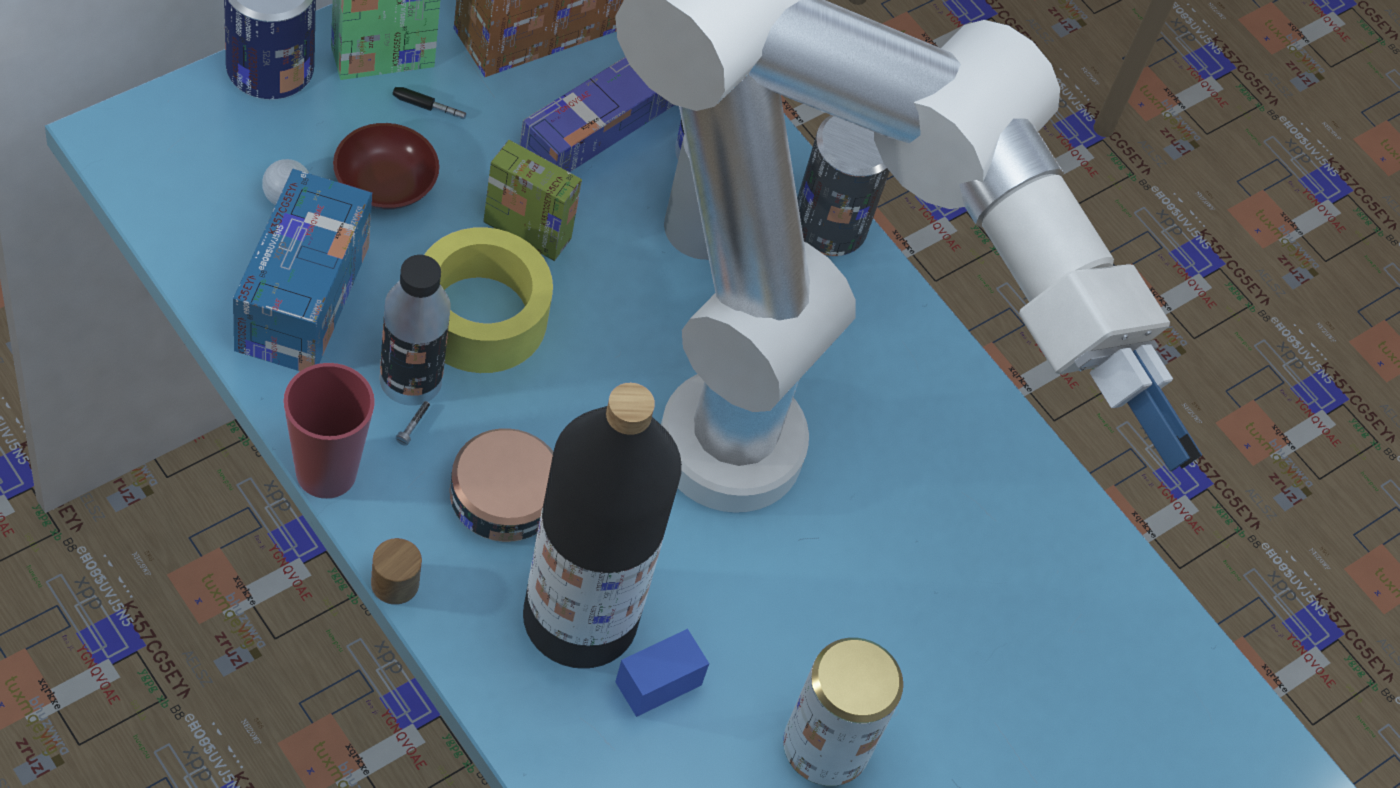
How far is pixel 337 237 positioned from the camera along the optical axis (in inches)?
75.29

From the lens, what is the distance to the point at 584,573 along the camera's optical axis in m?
1.708

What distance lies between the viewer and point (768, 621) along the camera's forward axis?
1878 millimetres

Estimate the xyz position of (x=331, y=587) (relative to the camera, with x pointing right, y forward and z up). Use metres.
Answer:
(-0.414, 2.760, -0.218)

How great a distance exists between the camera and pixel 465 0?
2085mm

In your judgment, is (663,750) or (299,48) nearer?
(663,750)

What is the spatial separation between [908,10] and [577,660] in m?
1.723

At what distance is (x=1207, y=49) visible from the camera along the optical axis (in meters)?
3.386

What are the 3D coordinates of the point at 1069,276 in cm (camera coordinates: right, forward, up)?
(23.9, 158.6, 7.6)

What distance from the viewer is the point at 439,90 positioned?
2099 millimetres

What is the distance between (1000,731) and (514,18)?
71.8 cm

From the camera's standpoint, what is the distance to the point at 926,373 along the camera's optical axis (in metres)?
2.020

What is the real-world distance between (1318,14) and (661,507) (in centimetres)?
210.3

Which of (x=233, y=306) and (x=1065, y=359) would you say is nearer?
(x=1065, y=359)

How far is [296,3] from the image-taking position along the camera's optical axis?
1985 mm

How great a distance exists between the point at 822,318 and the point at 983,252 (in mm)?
1403

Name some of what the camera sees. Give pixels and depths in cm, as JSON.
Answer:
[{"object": "bowl", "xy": [387, 164], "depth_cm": 204.6}, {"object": "bolt", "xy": [411, 426], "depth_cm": 191.2}]

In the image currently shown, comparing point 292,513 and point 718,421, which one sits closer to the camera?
point 718,421
